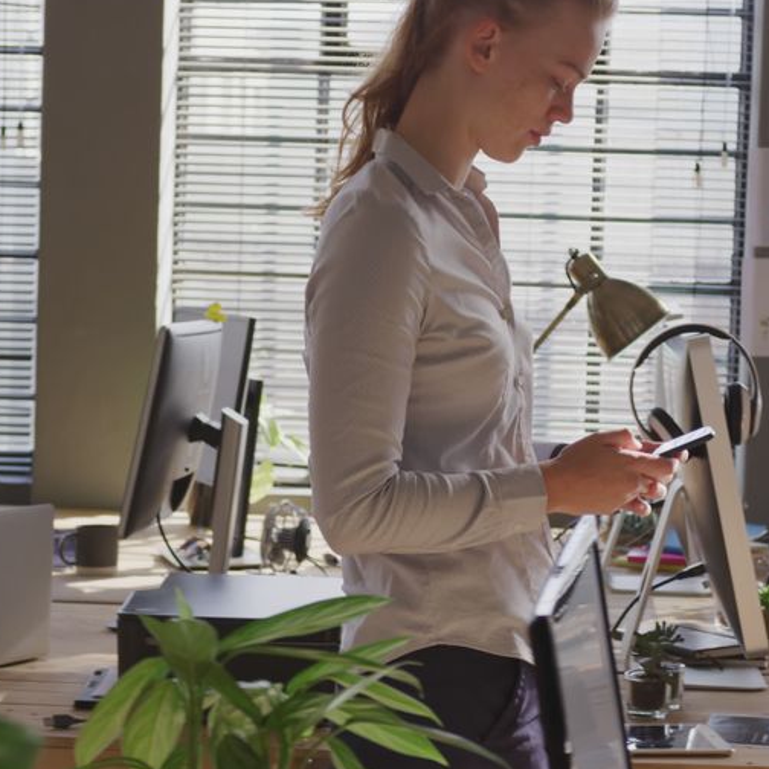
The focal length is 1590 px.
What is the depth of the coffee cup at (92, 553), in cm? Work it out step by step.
Opposite edges: (56, 549), (119, 549)
Physical size parallel to the image plane ≈ 13.4 cm
Apparent size = 119 - 56 = 63 px
Depth = focal length × physical size / apparent size = 1590 × 13.4 / 63 = 338.2 cm
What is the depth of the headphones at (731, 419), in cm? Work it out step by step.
Opposite edges: (627, 385), (761, 385)
Physical size parallel to the image plane ≈ 22.1 cm
Apparent size = 761 - 627 = 134 px
Depth = focal length × physical size / apparent size = 1590 × 22.1 / 134 = 262.2 cm
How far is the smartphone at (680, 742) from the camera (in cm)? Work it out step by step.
Opposite edges: (627, 745), (732, 746)
Physical size parallel to the image plane ≈ 13.7 cm
Apparent size = √((732 - 627)² + (746 - 745)²) = 105 px
Depth = focal length × physical size / apparent size = 1590 × 13.7 / 105 = 207.5 cm
